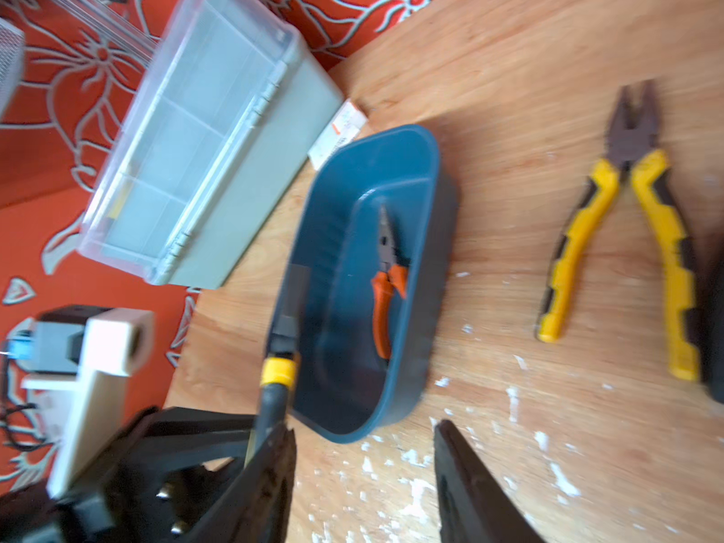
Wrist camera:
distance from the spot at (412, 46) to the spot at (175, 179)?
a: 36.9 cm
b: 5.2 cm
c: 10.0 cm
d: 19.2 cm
a: 36.9 cm
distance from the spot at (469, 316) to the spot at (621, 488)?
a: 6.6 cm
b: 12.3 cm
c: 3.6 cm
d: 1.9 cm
b: 12.3 cm
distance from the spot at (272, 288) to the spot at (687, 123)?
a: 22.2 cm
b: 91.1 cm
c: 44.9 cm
c: 44.9 cm
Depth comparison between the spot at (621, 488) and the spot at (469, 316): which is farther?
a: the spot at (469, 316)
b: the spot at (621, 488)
a: the spot at (469, 316)
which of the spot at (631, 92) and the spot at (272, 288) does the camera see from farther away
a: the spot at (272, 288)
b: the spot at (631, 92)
a: the spot at (272, 288)
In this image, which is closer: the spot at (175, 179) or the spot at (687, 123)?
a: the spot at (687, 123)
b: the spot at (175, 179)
a: the spot at (687, 123)
